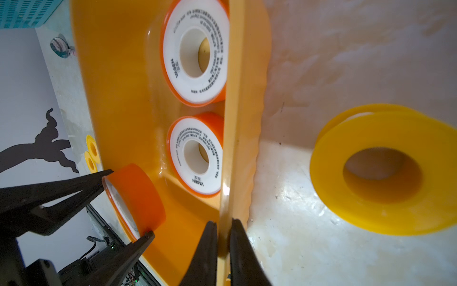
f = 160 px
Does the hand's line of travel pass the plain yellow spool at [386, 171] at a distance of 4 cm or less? no
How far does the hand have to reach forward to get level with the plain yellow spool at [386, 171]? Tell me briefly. Around 1.2 cm to go.
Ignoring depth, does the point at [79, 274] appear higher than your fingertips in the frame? No.
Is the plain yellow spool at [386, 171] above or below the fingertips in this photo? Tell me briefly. The plain yellow spool at [386, 171] appears above the fingertips in the photo.
